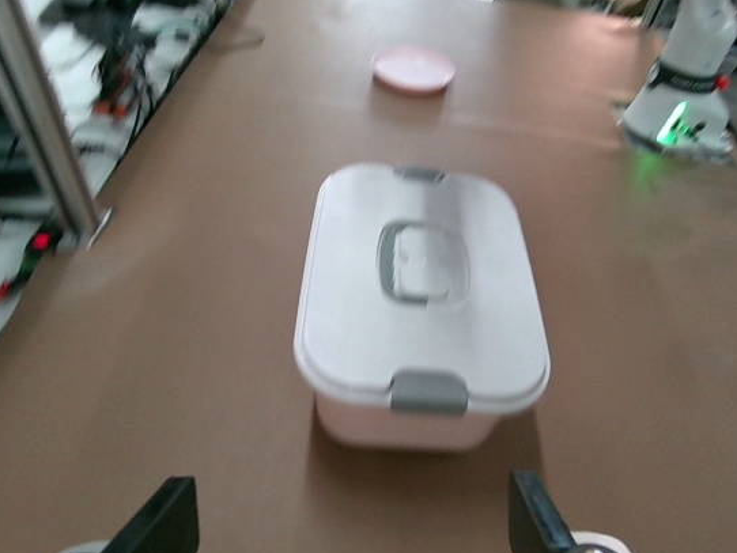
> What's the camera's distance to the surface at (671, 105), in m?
1.029 metres, roughly.
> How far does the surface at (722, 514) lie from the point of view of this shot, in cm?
Around 54.5 centimetres.
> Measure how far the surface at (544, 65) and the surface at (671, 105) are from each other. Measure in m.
Around 0.358 metres, point to point.
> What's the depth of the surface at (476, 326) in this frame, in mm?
Estimated at 498 millimetres.
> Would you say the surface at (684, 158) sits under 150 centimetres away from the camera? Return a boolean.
true
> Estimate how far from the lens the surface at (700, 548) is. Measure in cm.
I'd say 51.9 centimetres.
